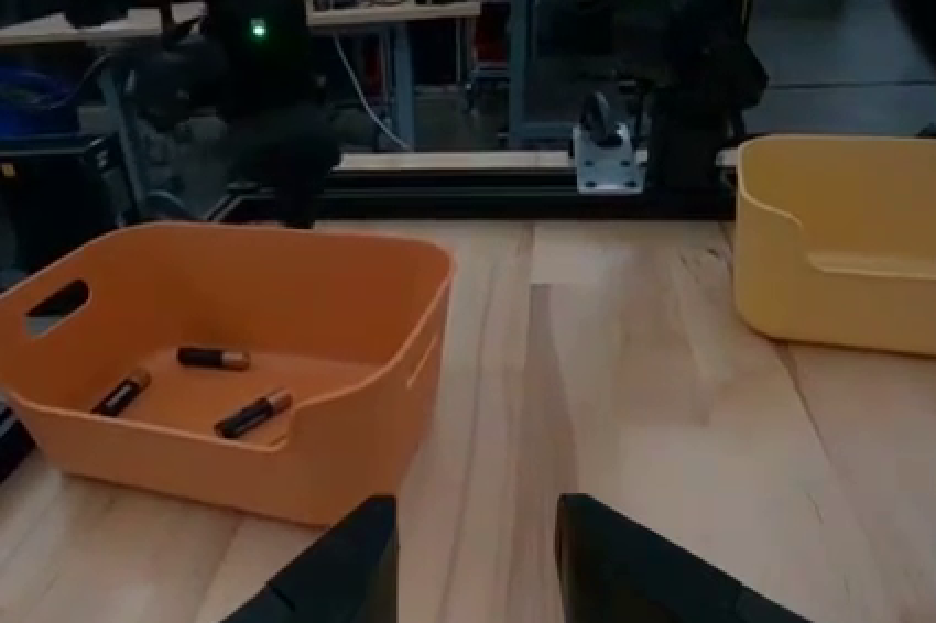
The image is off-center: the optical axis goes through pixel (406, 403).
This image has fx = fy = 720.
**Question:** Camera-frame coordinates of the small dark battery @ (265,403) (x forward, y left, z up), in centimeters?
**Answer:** (36.9, 7.3, 0.0)

